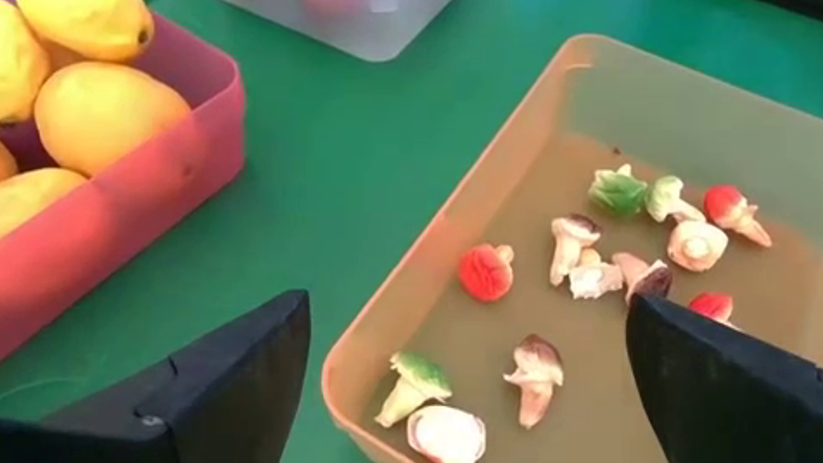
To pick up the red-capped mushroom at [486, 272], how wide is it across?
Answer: My estimate is 2.6 centimetres.
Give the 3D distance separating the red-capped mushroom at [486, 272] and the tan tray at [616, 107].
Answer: Roughly 13.7 centimetres in a straight line.
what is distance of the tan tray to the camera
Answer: Depth: 33.1 centimetres.
